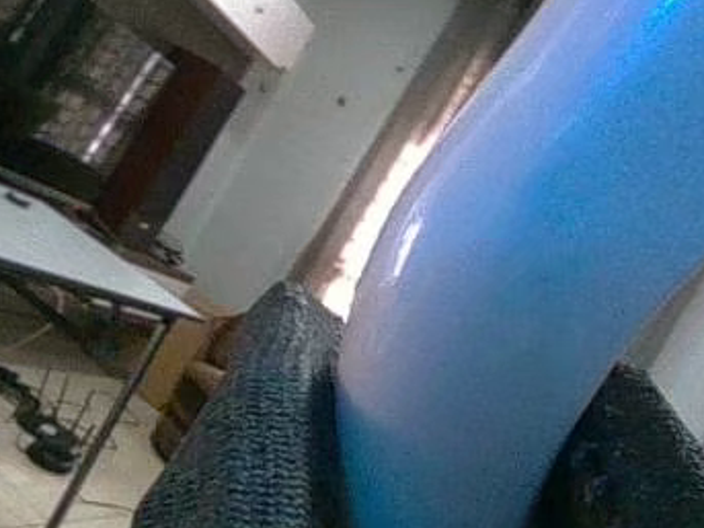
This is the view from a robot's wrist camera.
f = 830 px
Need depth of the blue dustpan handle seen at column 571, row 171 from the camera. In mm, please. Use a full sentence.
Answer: Measured from the camera, the blue dustpan handle seen at column 571, row 171 is 63 mm away.
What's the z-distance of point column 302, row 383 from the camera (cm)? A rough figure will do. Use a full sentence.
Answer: From where the picture was taken, point column 302, row 383 is about 7 cm away.
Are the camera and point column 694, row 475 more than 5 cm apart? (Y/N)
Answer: Y.
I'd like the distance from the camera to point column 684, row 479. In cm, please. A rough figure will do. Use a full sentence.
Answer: Along the camera's viewing axis, point column 684, row 479 is 6 cm out.
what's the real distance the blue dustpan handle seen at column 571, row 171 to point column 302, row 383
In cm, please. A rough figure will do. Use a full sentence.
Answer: The direct distance between the blue dustpan handle seen at column 571, row 171 and point column 302, row 383 works out to 3 cm.
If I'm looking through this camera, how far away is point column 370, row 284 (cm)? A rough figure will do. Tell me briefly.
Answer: Point column 370, row 284 sits 7 cm from the camera.
